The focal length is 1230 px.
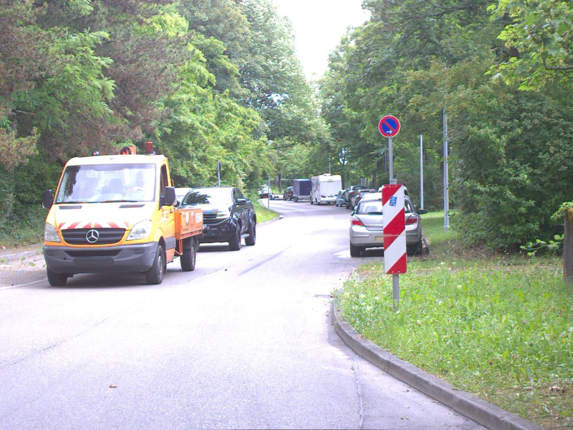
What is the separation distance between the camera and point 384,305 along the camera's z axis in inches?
553

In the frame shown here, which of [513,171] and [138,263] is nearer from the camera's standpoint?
[138,263]

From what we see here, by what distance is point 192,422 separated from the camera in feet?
27.5

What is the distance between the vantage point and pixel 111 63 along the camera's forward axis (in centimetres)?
3378

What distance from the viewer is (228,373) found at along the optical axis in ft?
35.0

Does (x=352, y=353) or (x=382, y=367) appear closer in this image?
(x=382, y=367)

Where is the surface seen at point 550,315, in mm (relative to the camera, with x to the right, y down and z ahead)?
(2707, 1024, 12567)

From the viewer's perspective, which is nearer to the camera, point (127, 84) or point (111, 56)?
point (111, 56)

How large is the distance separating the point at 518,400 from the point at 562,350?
1823 mm

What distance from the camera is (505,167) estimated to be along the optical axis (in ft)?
75.5

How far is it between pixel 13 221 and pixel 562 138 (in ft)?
60.3

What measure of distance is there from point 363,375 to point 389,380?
36cm

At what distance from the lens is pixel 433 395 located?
911 centimetres

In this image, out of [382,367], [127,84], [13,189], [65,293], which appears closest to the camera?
[382,367]

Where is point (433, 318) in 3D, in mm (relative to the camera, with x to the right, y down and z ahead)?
(1580, 1101, 13175)

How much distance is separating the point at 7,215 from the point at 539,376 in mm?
28002

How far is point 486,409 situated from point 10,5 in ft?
61.6

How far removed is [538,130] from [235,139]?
31945 mm

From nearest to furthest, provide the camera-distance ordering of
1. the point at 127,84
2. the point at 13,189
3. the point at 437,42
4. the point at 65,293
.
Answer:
1. the point at 65,293
2. the point at 437,42
3. the point at 13,189
4. the point at 127,84

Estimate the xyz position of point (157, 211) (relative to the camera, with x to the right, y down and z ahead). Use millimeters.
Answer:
(-2226, -51, 21155)

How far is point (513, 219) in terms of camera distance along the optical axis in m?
23.4

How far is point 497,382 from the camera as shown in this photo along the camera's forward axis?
29.8ft

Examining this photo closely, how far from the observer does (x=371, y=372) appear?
10816mm
